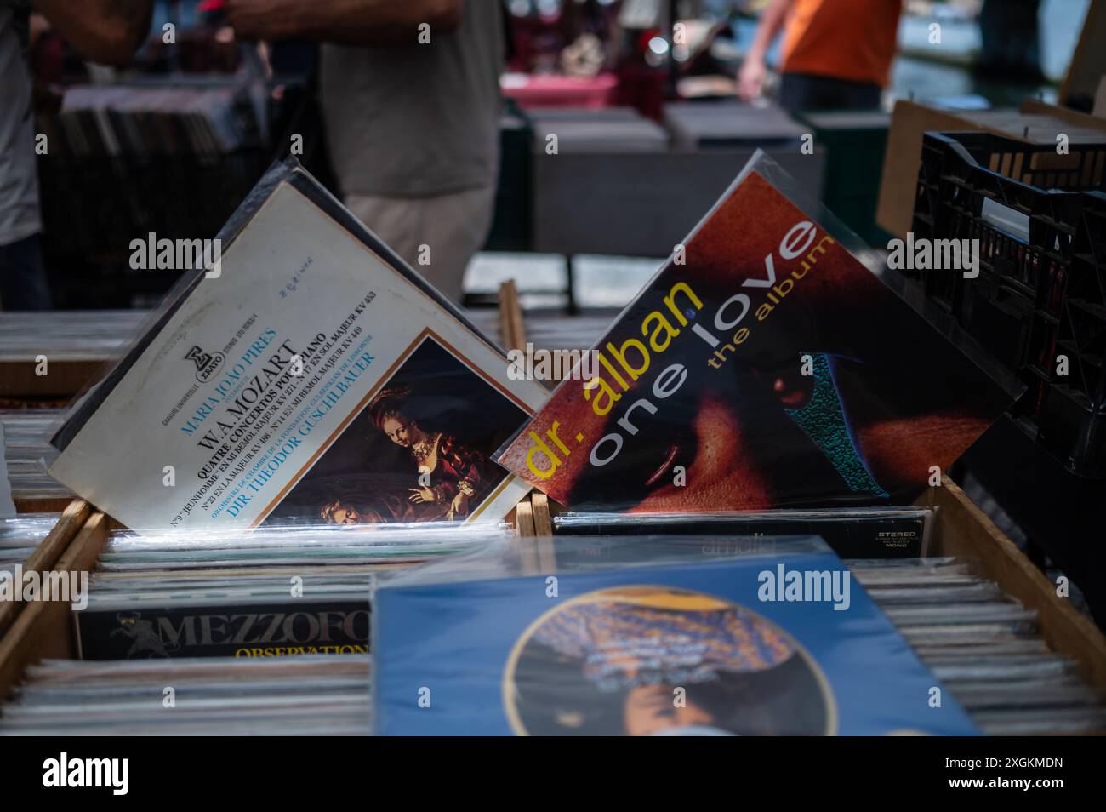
Operator: Depth of the spot at (892, 487) minus depth of the circular graphic on album at (663, 669)?
Robot: 8.6 in
Operator: Depth of the spot at (699, 276) minus depth of the blue album cover at (652, 652)?
Robot: 5.9 in
Operator: If I'm looking through this camera, how far away is the spot at (840, 383)?
Robot: 42.7 in
